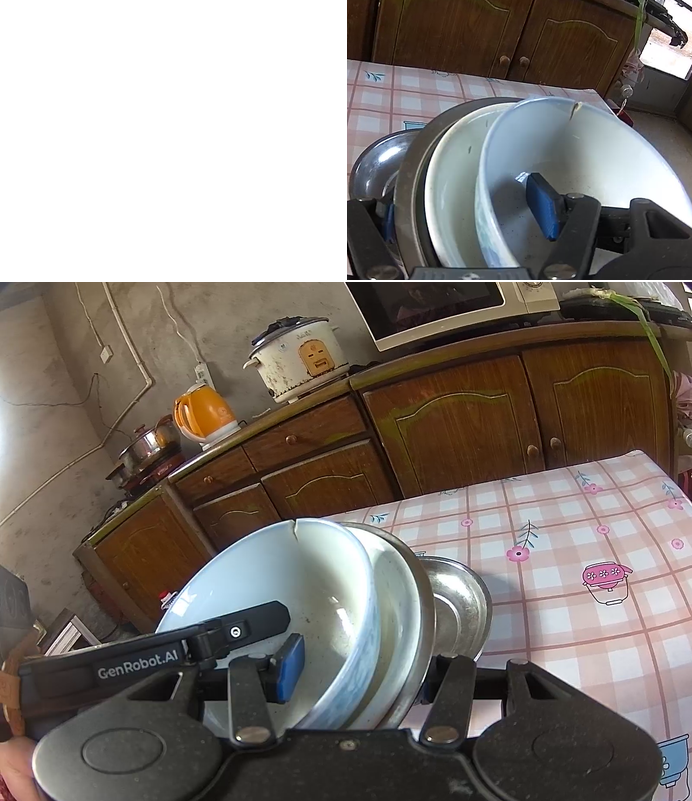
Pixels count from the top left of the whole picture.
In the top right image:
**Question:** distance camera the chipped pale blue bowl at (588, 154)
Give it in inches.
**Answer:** About 6.8in.

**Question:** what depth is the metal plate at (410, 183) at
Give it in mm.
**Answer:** About 108mm.

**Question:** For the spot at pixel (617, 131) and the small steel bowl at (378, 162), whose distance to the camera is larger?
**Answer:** The small steel bowl at (378, 162).

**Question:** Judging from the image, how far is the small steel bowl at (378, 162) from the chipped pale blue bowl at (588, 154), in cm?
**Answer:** About 25.7cm.

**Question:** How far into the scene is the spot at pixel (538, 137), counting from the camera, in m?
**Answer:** About 0.158m.

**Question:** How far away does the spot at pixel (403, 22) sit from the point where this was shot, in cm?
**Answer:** About 63.6cm.

